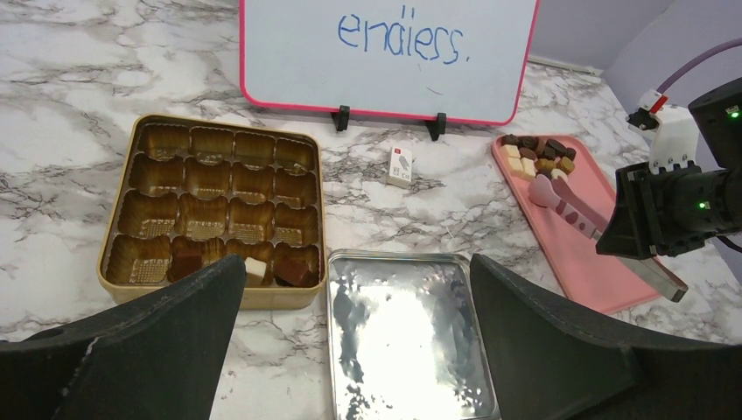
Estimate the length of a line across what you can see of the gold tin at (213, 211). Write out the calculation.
Real size ≈ 18.0 cm
Endpoints: (114, 207), (322, 216)
Apparent size = sqrt((322 - 114)^2 + (216 - 207)^2) = 208 px
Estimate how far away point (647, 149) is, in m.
0.795
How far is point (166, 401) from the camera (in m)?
0.092
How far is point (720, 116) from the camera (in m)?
0.296
